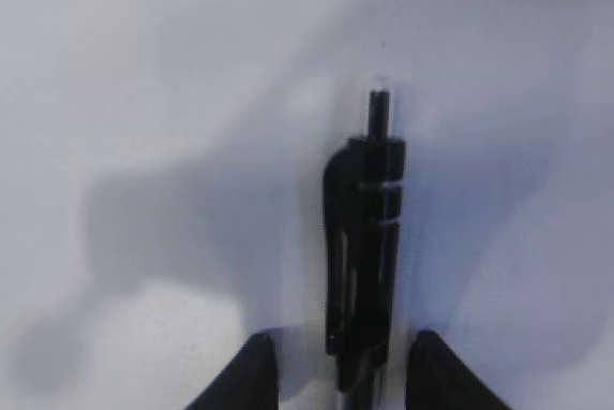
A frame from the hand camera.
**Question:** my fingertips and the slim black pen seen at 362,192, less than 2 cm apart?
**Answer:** no

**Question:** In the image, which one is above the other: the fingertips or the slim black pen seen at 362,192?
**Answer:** the slim black pen seen at 362,192

